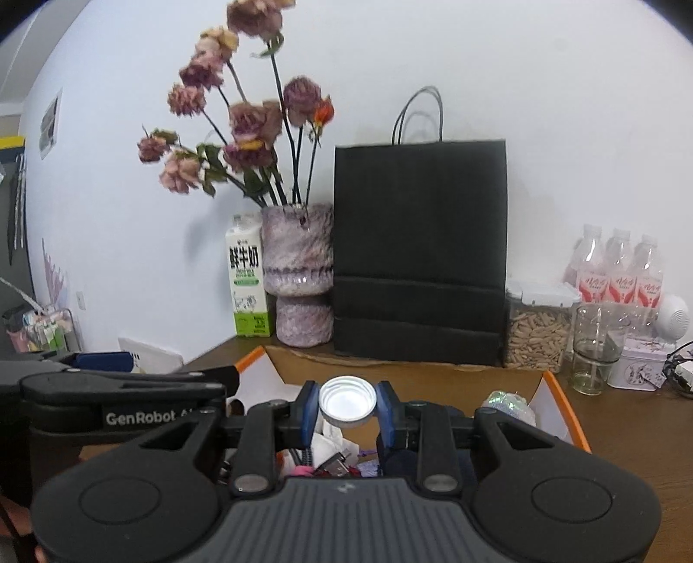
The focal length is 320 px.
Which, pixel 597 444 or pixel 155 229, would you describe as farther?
pixel 155 229

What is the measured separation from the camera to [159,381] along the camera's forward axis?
0.117 meters

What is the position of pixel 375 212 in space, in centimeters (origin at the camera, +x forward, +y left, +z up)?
(44.6, -4.0, 14.4)

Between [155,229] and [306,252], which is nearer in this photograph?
[306,252]

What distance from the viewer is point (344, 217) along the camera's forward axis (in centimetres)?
46.3

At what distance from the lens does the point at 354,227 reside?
463mm

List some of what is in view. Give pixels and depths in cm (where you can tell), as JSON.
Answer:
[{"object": "dark blue pouch", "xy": [398, 463]}, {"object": "small white round cap", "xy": [347, 400]}, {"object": "glass", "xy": [596, 350]}, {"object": "open orange cardboard box", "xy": [563, 403], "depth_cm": 23.3}]

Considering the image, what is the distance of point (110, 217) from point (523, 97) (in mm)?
1235

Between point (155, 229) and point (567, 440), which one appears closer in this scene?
point (567, 440)

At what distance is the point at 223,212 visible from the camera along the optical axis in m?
0.682

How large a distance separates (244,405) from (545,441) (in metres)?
0.305

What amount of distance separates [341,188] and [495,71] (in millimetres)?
352

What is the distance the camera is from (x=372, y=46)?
44.7 centimetres

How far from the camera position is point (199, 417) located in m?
0.083

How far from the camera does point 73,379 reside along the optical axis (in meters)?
0.092

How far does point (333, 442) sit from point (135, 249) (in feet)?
3.073

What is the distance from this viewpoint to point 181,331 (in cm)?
86.0

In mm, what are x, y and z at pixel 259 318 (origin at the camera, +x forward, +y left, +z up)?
(600, 168, -11)
